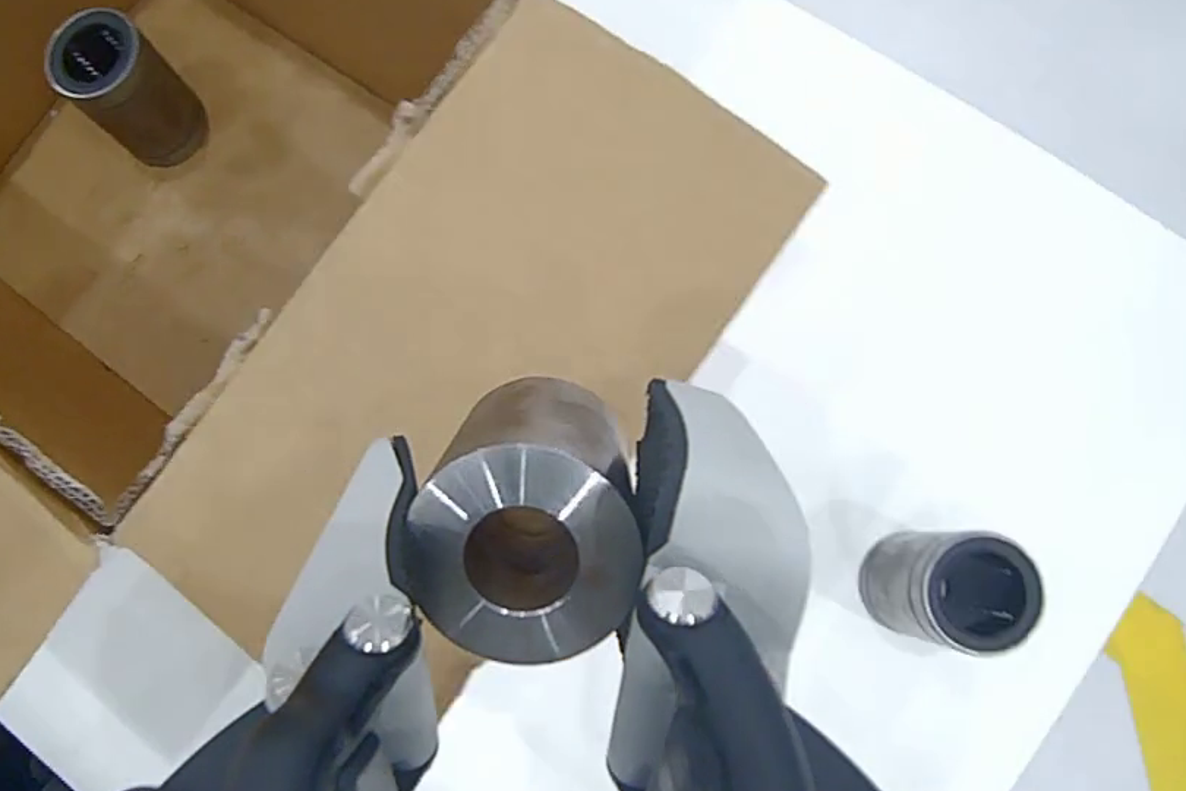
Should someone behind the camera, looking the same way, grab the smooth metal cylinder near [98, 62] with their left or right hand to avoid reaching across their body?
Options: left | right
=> left
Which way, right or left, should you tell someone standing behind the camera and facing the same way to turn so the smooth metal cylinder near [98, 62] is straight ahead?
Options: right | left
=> left
